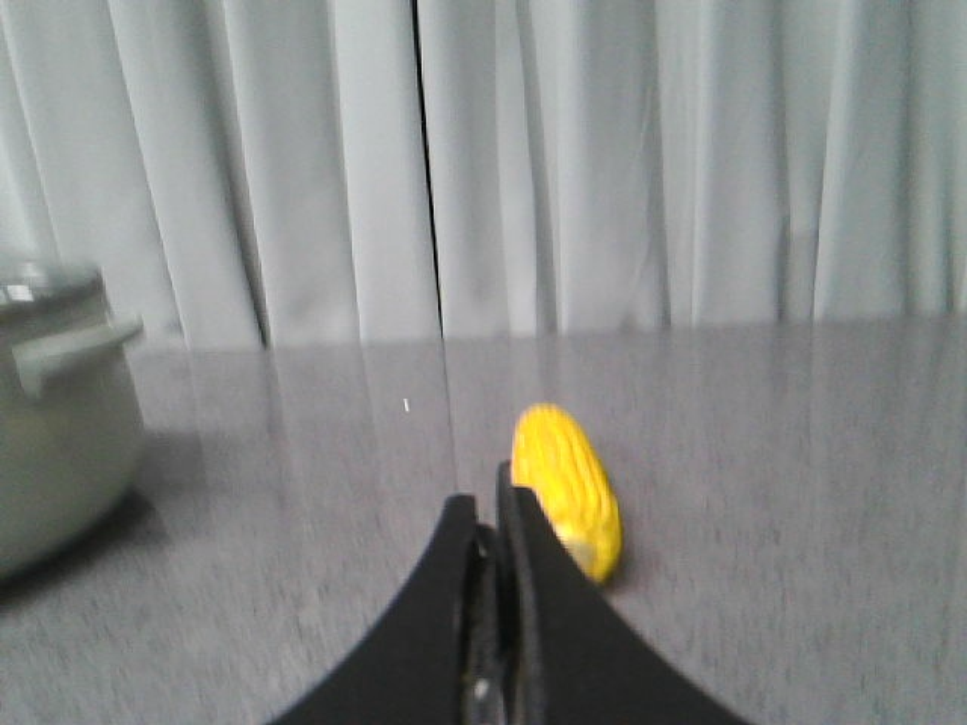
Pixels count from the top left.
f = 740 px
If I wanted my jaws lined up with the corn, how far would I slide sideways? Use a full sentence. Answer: The side offset from the fingertips to the corn works out to 0.034 metres right.
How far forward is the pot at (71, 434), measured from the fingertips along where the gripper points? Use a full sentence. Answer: The remaining forward travel before the fingers are even with the pot is 0.255 metres.
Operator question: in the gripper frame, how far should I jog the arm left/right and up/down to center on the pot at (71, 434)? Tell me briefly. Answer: The gripper should go 0.220 metres left and 0.112 metres down.
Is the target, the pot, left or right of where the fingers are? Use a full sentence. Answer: The lateral correction needed for the pot is to the left.
